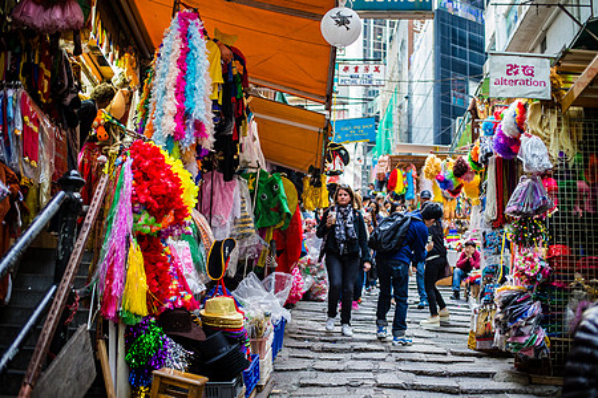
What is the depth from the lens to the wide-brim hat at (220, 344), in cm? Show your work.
Edges: (202, 359), (230, 338)
Physical size across the view ≈ 27.8 cm
Size in pixels = √((230 − 202)² + (359 − 338)²) = 35 px
Focal length ≈ 550 px
Distance from the camera = focal length × physical size / size in pixels = 550 × 27.8 / 35 = 436.9 cm
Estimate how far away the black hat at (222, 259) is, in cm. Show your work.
Edges: (229, 237), (212, 280)
Physical size across the view ≈ 43.1 cm
Size in pixels = √((229 − 212)² + (280 − 237)²) = 46 px
Distance from the camera = focal length × physical size / size in pixels = 550 × 43.1 / 46 = 515.3 cm
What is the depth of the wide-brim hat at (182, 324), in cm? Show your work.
Edges: (157, 321), (202, 328)
Physical size across the view ≈ 33.8 cm
Size in pixels = √((202 − 157)² + (328 − 321)²) = 46 px
Distance from the camera = focal length × physical size / size in pixels = 550 × 33.8 / 46 = 404.1 cm
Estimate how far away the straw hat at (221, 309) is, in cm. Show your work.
Edges: (199, 313), (242, 314)
Physical size across the view ≈ 36.8 cm
Size in pixels = √((242 − 199)² + (314 − 313)²) = 43 px
Distance from the camera = focal length × physical size / size in pixels = 550 × 36.8 / 43 = 470.7 cm
